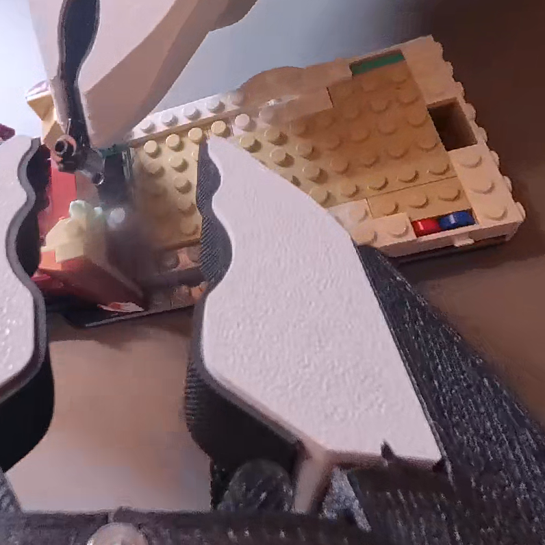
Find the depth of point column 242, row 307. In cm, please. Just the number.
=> 8.5
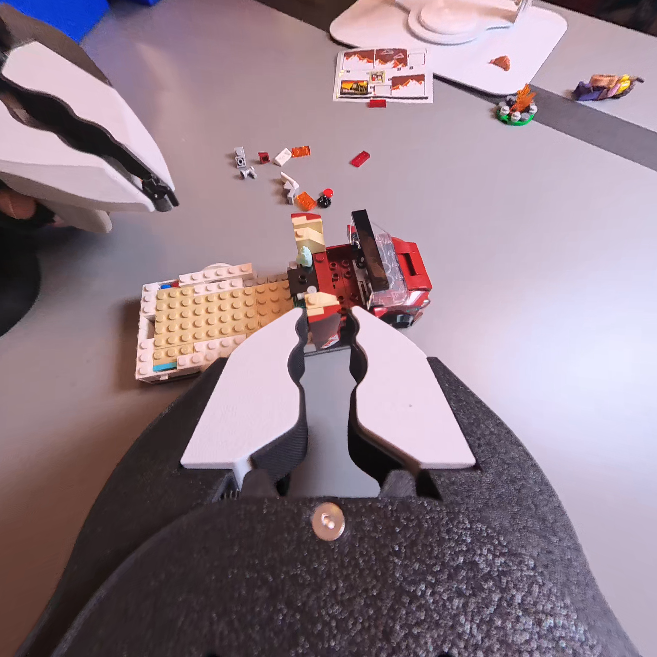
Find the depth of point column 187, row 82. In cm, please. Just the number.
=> 29.3
